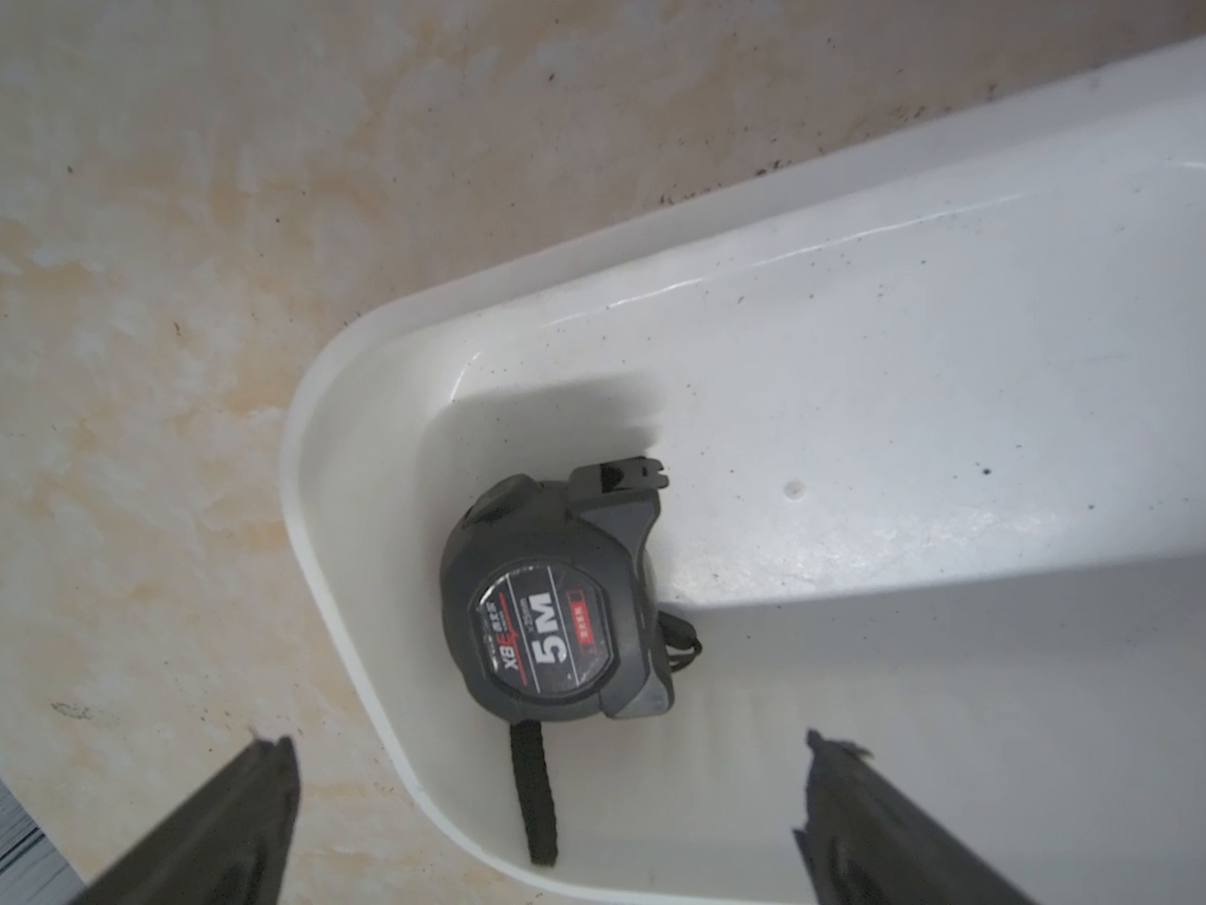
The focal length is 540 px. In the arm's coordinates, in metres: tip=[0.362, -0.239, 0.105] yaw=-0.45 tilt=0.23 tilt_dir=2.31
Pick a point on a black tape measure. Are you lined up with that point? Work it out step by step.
Black tape measure: at (560, 635)
Spot straight below the gripper: (569, 576)
Offset right in the picture ≈ -0.002 m
Offset up in the picture ≈ -0.017 m
Picture right, in the arm's axes = (cos(yaw), sin(yaw)) = (cos(-0.45), sin(-0.45)) = (0.900, -0.435)
Picture up, in the arm's axes = (-sin(yaw), cos(yaw)) = (0.435, 0.900)
Move = offset right × picture right + offset up × picture up = -0.002 × (0.900, -0.435) + (-0.017) × (0.435, 0.900) = (-0.009, -0.014) m
Goal = tip + move = (0.362, -0.239) + (-0.009, -0.014) = (0.353, -0.253) m
Length of the move = √((-0.009)² + (-0.014)²) = 0.017 m
Lined up (within 0.02 m)? 0.017 < 0.02, so yes
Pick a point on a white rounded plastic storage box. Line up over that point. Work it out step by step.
White rounded plastic storage box: at (934, 351)
Spot straight below the gripper: (569, 576)
Offset right in the picture ≈ 0.089 m
Offset up in the picture ≈ 0.053 m
Picture right, in the arm's axes = (cos(yaw), sin(yaw)) = (cos(-0.45), sin(-0.45)) = (0.900, -0.435)
Picture up, in the arm's axes = (-sin(yaw), cos(yaw)) = (0.435, 0.900)
Move = offset right × picture right + offset up × picture up = 0.089 × (0.900, -0.435) + 0.053 × (0.435, 0.900) = (0.103, 0.009) m
Goal = tip + move = (0.362, -0.239) + (0.103, 0.009) = (0.465, -0.230) m
Length of the move = √(0.103² + 0.009²) = 0.103 m
Lined up before the move (within 0.02 m)? 0.103 ≥ 0.02, so no
